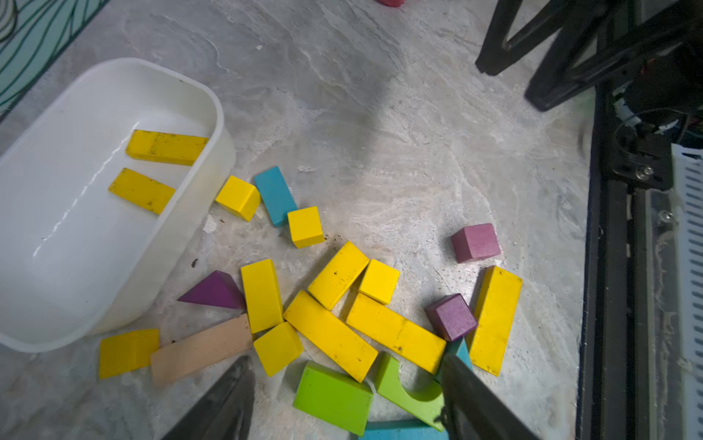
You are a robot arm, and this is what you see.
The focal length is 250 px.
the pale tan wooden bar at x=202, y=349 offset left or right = Left: 13.0cm.
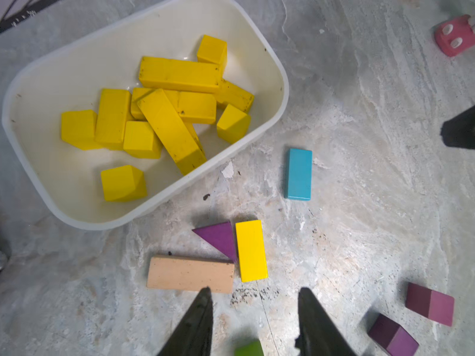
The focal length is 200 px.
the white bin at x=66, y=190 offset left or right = Left: 17.4cm.
